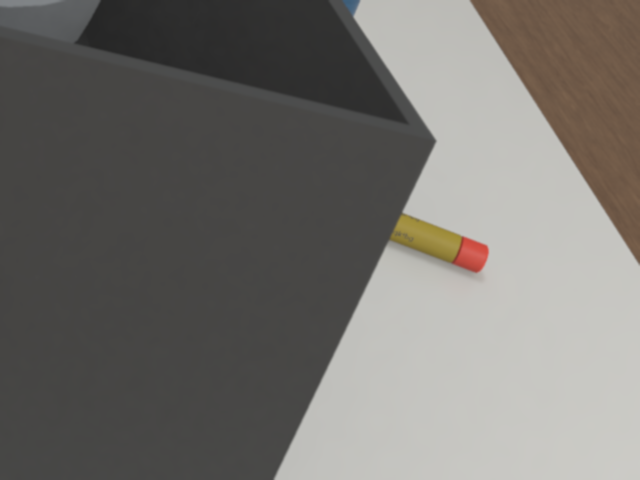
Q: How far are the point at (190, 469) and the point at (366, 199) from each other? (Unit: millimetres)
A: 81
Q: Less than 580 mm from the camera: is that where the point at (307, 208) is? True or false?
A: True
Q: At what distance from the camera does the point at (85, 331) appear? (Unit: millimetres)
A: 283
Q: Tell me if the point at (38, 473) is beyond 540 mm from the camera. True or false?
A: False
